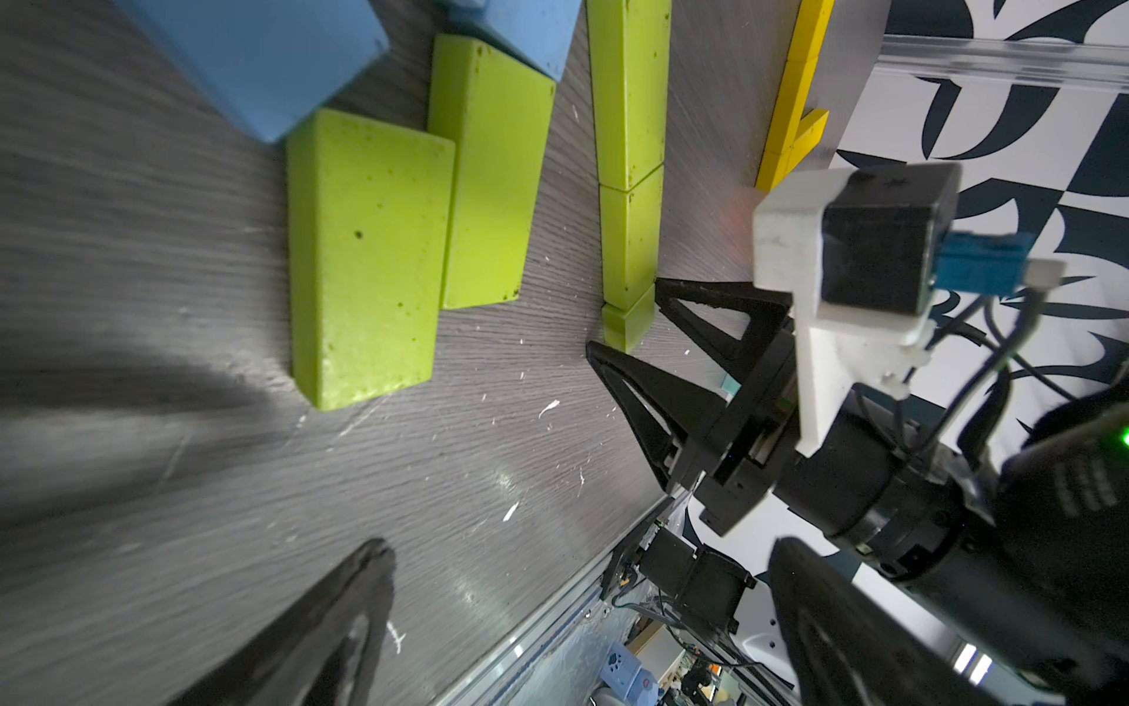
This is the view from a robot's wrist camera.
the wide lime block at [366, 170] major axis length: 0.060 metres
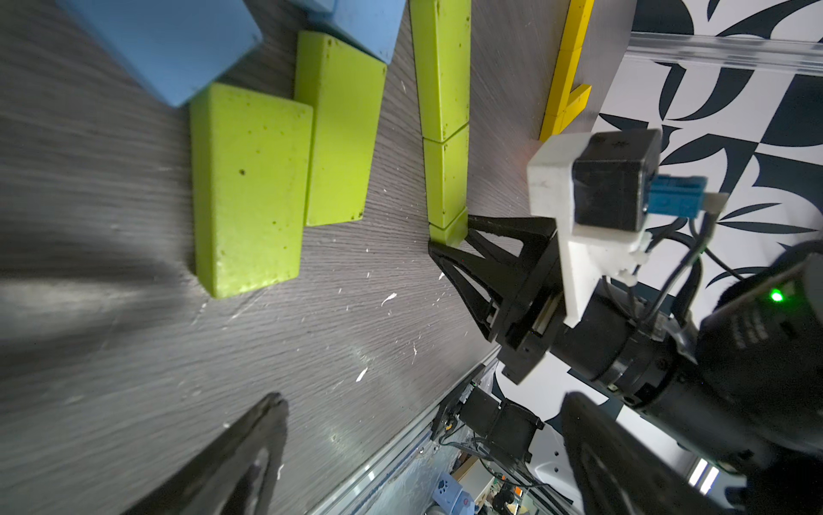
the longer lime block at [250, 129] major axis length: 0.058 metres
